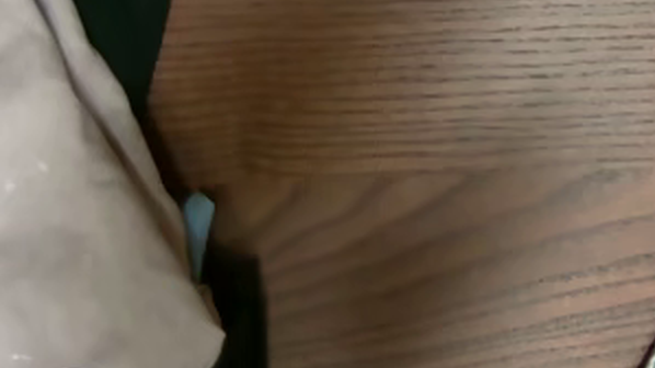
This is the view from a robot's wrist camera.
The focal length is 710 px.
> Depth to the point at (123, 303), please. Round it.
10 in.
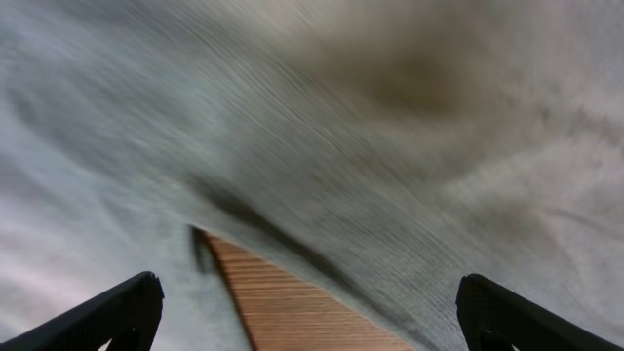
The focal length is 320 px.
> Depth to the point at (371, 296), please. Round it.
7 in.
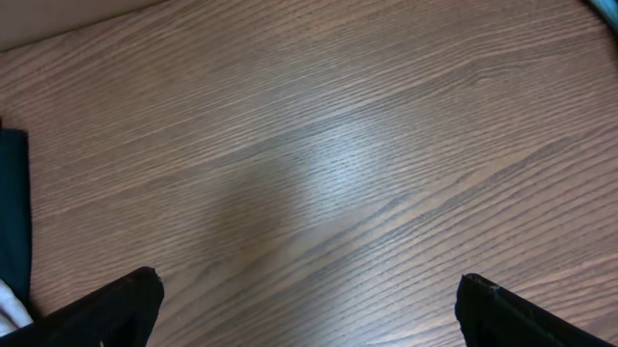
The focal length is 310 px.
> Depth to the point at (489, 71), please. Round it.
12 in.
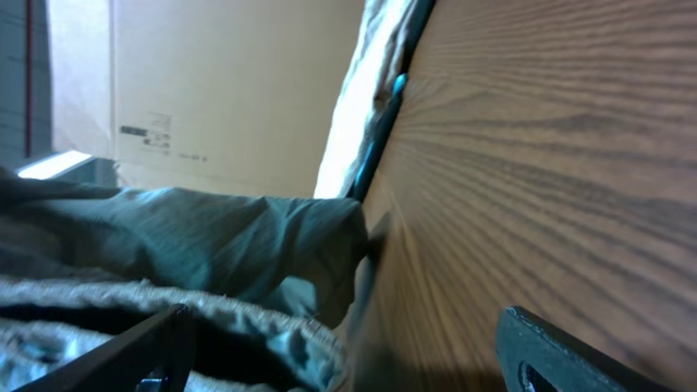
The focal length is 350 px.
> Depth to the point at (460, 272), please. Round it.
8 in.
